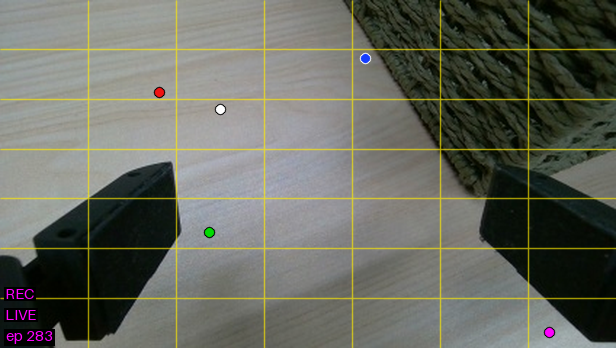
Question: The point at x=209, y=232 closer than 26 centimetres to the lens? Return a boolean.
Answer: true

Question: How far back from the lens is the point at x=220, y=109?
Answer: around 14.7 centimetres

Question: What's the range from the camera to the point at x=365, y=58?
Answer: around 16.9 centimetres

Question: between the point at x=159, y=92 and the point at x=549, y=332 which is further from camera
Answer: the point at x=159, y=92

